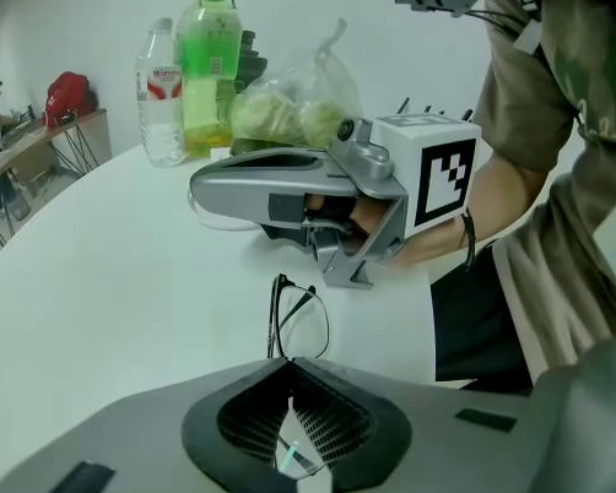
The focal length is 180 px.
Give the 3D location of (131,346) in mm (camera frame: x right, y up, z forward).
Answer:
(-134, -73, 92)

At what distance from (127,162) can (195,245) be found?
0.27 m

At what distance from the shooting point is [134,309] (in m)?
0.11

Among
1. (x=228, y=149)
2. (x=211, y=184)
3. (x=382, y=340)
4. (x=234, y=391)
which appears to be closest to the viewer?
(x=234, y=391)

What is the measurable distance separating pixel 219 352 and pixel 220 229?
0.13 metres

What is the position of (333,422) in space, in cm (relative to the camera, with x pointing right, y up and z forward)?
(1.3, -7.7, 6.1)

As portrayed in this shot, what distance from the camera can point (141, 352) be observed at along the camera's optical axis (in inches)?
3.65

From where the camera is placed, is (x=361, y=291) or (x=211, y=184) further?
(x=361, y=291)

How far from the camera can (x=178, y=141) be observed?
0.24 m

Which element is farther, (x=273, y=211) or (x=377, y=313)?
(x=377, y=313)

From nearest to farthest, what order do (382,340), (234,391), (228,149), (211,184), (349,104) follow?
(234,391) → (211,184) → (382,340) → (228,149) → (349,104)

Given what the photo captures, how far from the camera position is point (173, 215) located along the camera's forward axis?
191 millimetres

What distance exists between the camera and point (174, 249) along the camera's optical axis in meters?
0.16

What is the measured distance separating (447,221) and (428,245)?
2.7 centimetres

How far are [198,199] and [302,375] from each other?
4.84 inches

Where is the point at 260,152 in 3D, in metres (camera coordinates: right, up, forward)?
(-0.036, 0.075, 0.139)

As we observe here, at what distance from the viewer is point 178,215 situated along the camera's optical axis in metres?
0.19

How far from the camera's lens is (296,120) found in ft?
0.99

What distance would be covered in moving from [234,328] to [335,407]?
0.10m

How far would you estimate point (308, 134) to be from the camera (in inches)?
12.63

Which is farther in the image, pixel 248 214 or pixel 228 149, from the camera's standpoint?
pixel 228 149

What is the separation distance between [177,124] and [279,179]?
0.27 meters

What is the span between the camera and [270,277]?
0.18 m
